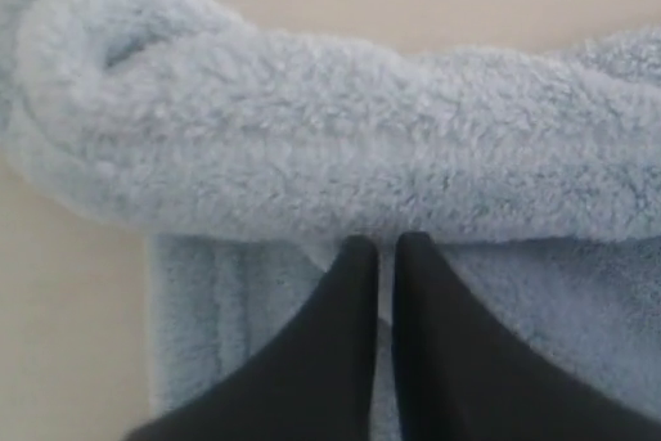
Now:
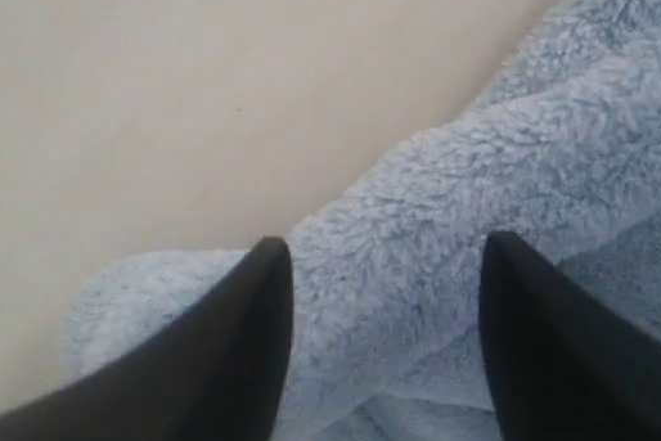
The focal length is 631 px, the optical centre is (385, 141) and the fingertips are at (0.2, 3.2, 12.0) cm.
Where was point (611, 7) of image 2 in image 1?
out of view
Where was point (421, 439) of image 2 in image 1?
[272, 303]
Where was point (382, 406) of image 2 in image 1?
[270, 253]
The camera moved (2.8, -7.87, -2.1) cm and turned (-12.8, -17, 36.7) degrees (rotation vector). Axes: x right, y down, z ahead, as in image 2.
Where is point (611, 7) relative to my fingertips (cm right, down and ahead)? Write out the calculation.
Match in image 1: out of view, so can't triangulate
Depth ≈ 14.1 cm
Right of the camera = (x - centre x) × depth / focal length = (611 - 385) × 14.1 / 631 = 5.1 cm
Down from the camera = (y - centre y) × depth / focal length = (7 - 141) × 14.1 / 631 = -3.0 cm
Offset = (right, down, depth) - fingertips = (5.1, -3.0, 14.1) - (0.2, 3.2, 12.0) = (4.9, -6.2, 2.1) cm
Between the fingers? no
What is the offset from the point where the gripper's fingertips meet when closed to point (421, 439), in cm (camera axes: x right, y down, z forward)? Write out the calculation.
Match in image 1: (272, 303)
Lens distortion: small
Corrected for the turn = (272, 303) rotated by (12.8, 17, -36.7) degrees = (523, 144)
Disparity in y = 144 - 439 = -295 px
Pixels from centre = 144 - 141 = 3 px
Depth = (focal length × move down - pixels from centre × move ahead) / disparity = (631 × (-7.87) - 3 × (-2.1)) / (-295) = (-4965.97 - (-6.3)) / (-295) = -4959.67 / (-295) = 16.8 cm
Right of the camera = (x - centre x) × depth / focal length = (421 - 385) × 16.8 / 631 = 1.0 cm
Down from the camera = (y - centre y) × depth / focal length = (439 - 141) × 16.8 / 631 = 7.9 cm
Offset = (right, down, depth) - fingertips = (1.0, 7.9, 16.8) - (0.2, 3.2, 12.0) = (0.8, 4.7, 4.8) cm
Between the fingers? no
